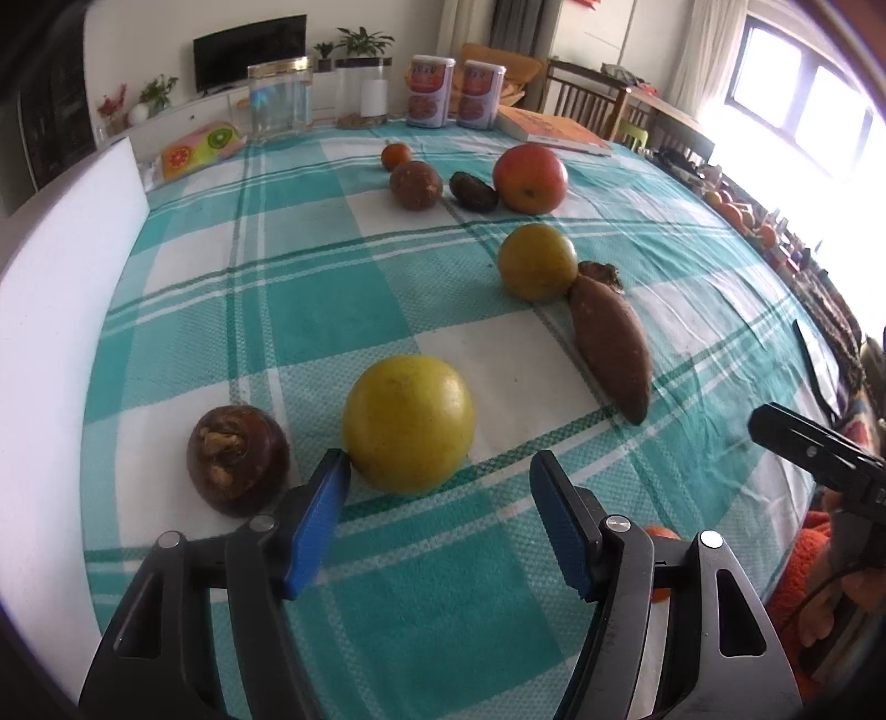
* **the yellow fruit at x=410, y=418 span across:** 1.9 inches
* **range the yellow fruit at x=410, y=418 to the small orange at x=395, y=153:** 11.8 inches
